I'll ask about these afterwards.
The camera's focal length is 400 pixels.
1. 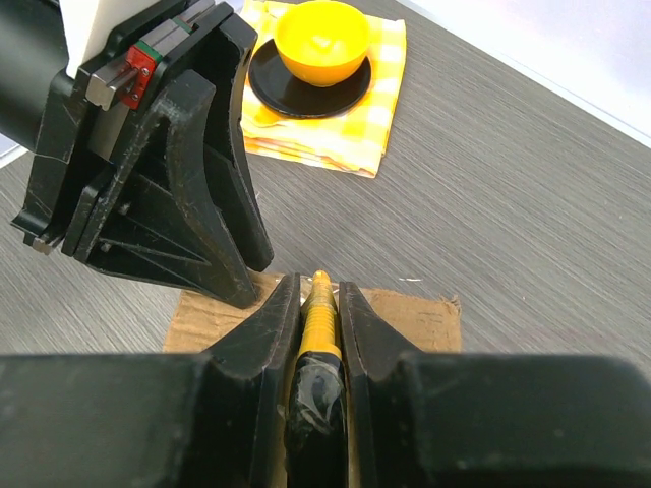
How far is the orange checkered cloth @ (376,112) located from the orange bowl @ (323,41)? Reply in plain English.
As the crow flies, the orange checkered cloth @ (376,112) to the orange bowl @ (323,41) is 113 millimetres.

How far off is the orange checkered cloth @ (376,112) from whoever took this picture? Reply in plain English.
Measured from the camera, the orange checkered cloth @ (376,112) is 464 millimetres away.

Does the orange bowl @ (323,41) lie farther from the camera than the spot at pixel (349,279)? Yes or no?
Yes.

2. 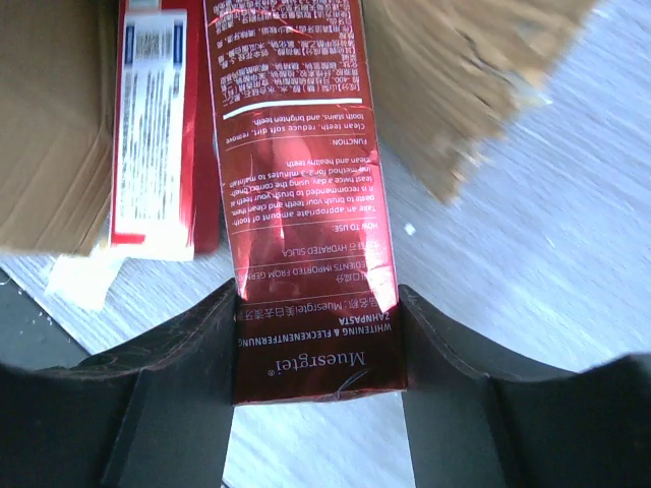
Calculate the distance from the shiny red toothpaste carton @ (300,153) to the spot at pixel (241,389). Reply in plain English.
The shiny red toothpaste carton @ (300,153) and the spot at pixel (241,389) are 77 millimetres apart.

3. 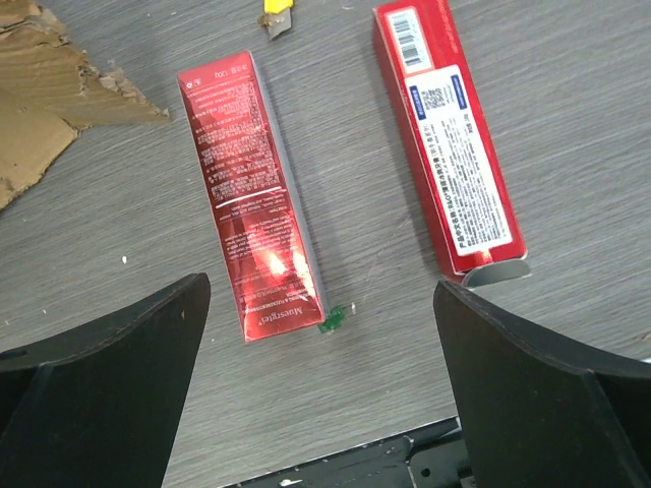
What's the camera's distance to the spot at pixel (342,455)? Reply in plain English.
The spot at pixel (342,455) sits 289 millimetres from the camera.

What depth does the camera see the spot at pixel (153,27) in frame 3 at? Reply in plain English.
Relative to the camera, the spot at pixel (153,27) in frame 3 sits at a depth of 329 millimetres.

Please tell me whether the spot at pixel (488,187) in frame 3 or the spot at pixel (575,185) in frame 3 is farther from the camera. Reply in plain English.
Comparing the spot at pixel (488,187) in frame 3 with the spot at pixel (575,185) in frame 3, the object at greater depth is the spot at pixel (575,185) in frame 3.

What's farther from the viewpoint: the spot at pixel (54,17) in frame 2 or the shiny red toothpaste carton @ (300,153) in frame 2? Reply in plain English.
Of the spot at pixel (54,17) in frame 2 and the shiny red toothpaste carton @ (300,153) in frame 2, the more remote from the camera is the spot at pixel (54,17) in frame 2.

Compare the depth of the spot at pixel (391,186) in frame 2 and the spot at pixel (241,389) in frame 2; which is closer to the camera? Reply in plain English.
The spot at pixel (391,186) in frame 2 and the spot at pixel (241,389) in frame 2 differ in depth, and the closer of them is the spot at pixel (241,389) in frame 2.

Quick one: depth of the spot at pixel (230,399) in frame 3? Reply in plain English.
The image puts the spot at pixel (230,399) in frame 3 at a depth of 300 millimetres.

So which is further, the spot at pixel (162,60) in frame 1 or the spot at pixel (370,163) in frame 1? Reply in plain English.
Comparing the spot at pixel (370,163) in frame 1 and the spot at pixel (162,60) in frame 1, the more distant object is the spot at pixel (370,163) in frame 1.

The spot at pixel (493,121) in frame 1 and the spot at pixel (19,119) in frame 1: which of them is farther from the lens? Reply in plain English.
Of the spot at pixel (493,121) in frame 1 and the spot at pixel (19,119) in frame 1, the more remote from the camera is the spot at pixel (493,121) in frame 1.

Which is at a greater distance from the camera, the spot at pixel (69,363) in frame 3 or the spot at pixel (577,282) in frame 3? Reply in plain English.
For the spot at pixel (69,363) in frame 3 versus the spot at pixel (577,282) in frame 3, the deeper object is the spot at pixel (577,282) in frame 3.

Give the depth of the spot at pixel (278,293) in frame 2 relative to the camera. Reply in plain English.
The spot at pixel (278,293) in frame 2 appears at a camera distance of 126 millimetres.

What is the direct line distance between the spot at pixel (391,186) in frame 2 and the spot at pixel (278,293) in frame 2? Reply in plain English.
Measured in 3D, the distance from the spot at pixel (391,186) in frame 2 to the spot at pixel (278,293) in frame 2 is 143 millimetres.

